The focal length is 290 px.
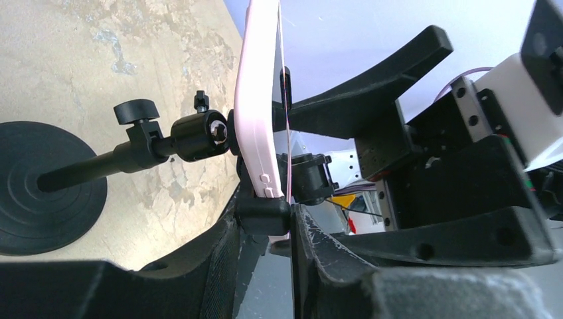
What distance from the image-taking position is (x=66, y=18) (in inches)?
11.82

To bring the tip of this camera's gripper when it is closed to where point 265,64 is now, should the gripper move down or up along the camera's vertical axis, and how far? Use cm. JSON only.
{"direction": "up", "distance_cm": 5.4}

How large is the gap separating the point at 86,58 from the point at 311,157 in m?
0.332

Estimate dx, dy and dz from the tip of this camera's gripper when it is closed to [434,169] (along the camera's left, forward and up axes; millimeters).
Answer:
(-95, 18, 21)

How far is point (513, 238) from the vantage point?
114mm

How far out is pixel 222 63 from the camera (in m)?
0.556

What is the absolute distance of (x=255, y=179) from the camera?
107mm

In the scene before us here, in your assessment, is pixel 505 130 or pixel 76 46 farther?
pixel 76 46

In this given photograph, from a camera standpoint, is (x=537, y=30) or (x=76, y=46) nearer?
(x=537, y=30)

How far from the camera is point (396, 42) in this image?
2.081 ft

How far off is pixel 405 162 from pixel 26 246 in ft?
0.967

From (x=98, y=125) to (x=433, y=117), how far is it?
323 mm

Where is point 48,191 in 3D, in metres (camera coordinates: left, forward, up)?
(0.198, 0.235, -0.025)

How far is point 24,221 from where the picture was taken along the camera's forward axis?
0.224 meters

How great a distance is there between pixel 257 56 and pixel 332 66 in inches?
25.62

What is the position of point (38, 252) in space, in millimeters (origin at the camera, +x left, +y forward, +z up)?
(202, 230, -74)

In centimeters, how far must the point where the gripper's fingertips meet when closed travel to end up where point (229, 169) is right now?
36.6

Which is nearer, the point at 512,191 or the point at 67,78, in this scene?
the point at 512,191

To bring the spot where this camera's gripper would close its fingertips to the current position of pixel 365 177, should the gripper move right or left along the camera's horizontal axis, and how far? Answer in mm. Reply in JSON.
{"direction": "right", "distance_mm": 68}

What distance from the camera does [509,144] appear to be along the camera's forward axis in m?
0.135

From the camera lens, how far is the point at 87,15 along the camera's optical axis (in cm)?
32.1

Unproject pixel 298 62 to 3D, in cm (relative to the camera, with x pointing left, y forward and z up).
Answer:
(-3.1, 70.8, 24.6)

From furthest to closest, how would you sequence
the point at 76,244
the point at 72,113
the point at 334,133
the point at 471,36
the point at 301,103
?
the point at 471,36, the point at 72,113, the point at 76,244, the point at 334,133, the point at 301,103

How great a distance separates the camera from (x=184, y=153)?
0.173 metres

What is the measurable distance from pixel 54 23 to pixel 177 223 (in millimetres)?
256

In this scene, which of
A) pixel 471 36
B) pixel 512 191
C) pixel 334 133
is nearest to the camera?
pixel 512 191

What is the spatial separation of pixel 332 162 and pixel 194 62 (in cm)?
28.6
